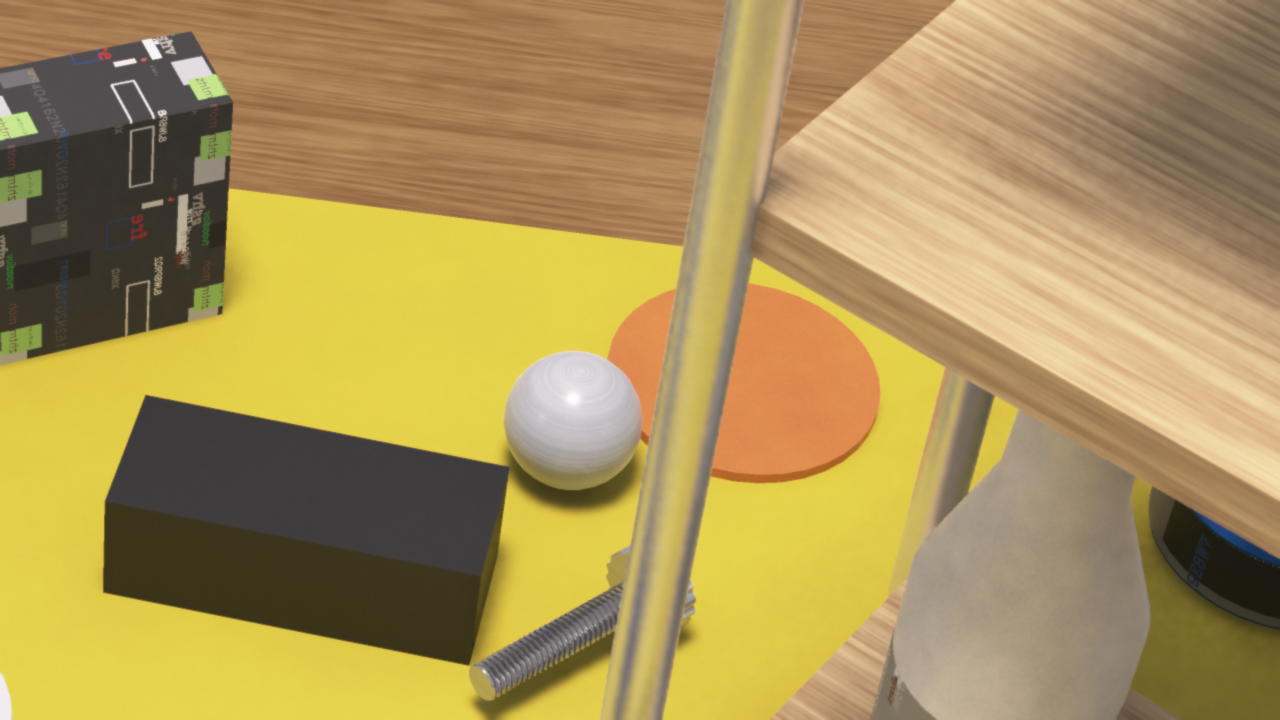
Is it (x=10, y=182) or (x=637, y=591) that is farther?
(x=10, y=182)

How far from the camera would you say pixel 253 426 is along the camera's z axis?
992mm

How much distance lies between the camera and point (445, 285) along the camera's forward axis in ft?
3.621

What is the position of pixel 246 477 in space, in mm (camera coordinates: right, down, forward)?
(-114, 34, 976)

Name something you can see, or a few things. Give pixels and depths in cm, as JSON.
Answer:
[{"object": "bottle", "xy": [1024, 594], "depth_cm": 79.3}, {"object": "block", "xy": [303, 529], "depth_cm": 96.4}]

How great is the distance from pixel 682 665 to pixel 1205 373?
1.033 ft

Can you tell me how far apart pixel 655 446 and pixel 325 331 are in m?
0.313

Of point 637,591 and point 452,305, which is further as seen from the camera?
point 452,305

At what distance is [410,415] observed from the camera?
1.058 m

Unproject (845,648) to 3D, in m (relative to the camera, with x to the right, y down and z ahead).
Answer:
(0.061, 0.085, 0.990)

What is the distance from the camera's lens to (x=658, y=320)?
1.098 metres

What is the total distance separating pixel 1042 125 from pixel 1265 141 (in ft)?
0.172

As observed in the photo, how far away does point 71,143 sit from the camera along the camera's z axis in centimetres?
100.1

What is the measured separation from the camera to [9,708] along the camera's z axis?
81.3 centimetres

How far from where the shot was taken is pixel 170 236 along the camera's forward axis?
3.431 feet

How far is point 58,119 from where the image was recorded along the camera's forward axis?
100.2 centimetres

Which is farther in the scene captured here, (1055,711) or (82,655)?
(82,655)

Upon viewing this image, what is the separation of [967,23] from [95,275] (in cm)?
35.5
